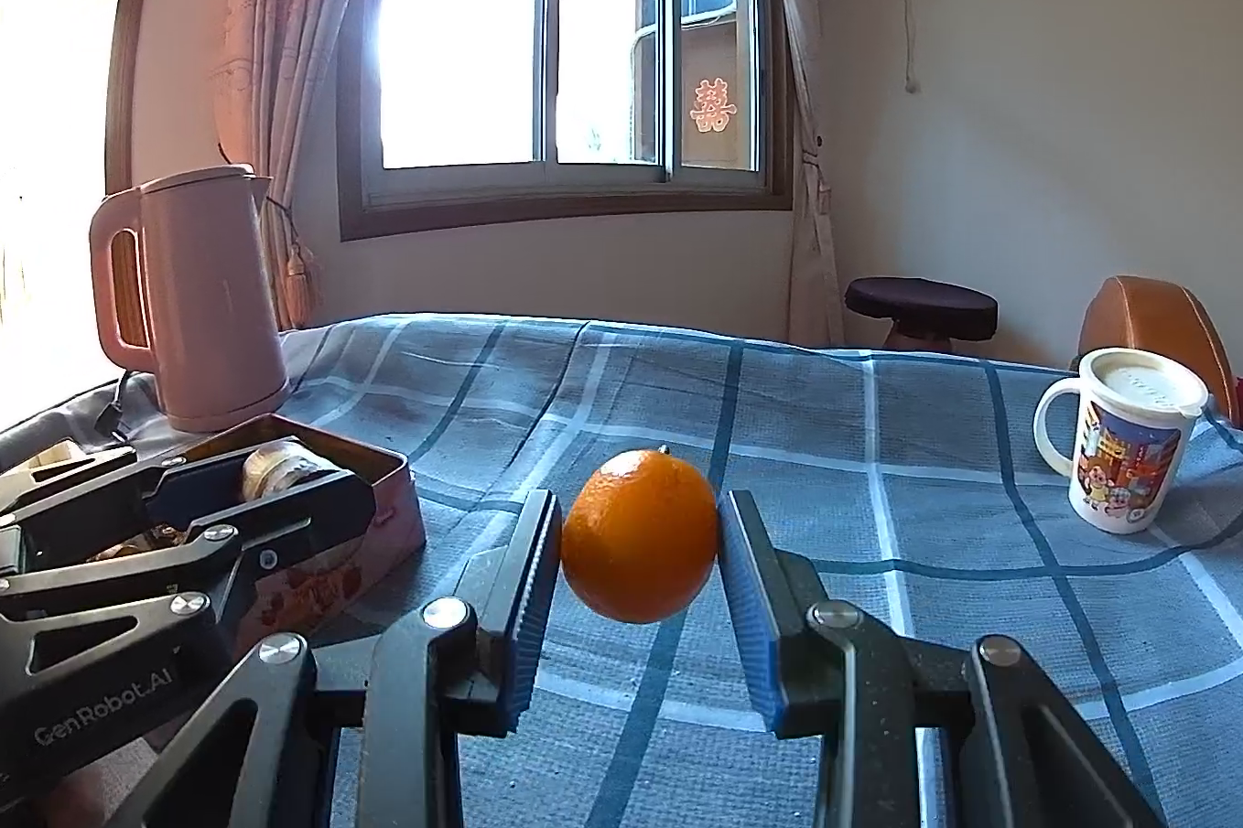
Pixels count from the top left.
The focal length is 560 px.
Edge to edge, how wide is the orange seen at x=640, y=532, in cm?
3 centimeters
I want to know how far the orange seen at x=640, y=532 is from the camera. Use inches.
4 inches
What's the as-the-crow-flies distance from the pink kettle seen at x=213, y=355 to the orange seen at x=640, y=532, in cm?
47 centimeters
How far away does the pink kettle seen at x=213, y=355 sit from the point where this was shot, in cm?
39 centimeters
